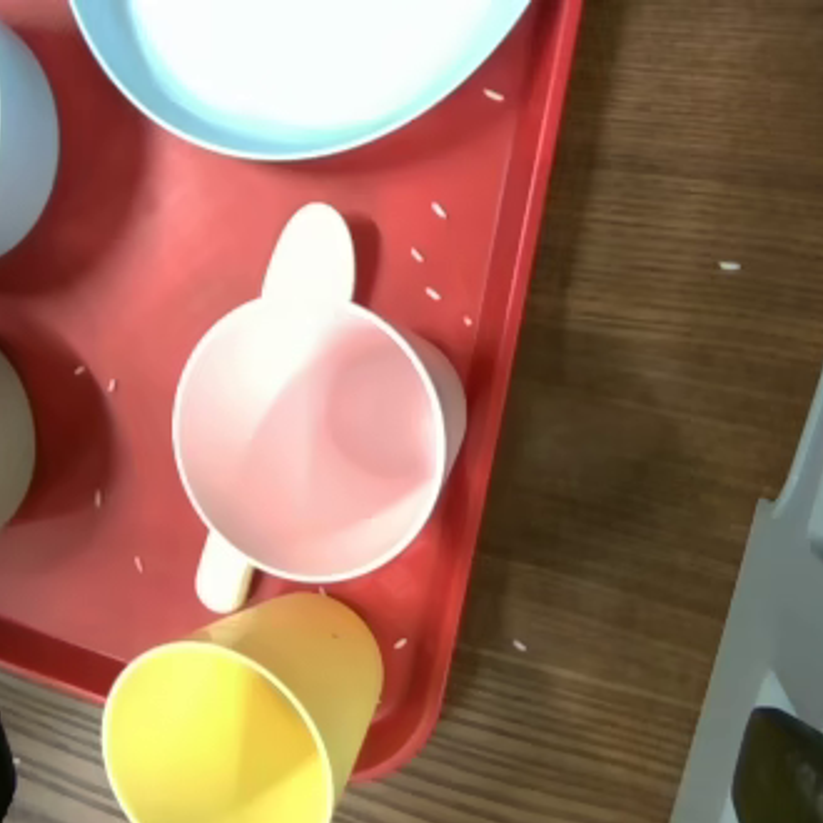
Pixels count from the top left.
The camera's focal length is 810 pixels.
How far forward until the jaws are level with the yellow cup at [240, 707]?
~15.8 centimeters

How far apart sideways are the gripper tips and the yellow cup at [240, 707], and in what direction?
left by 4.6 centimeters

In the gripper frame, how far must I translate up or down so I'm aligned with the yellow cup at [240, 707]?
down by 13.9 centimeters

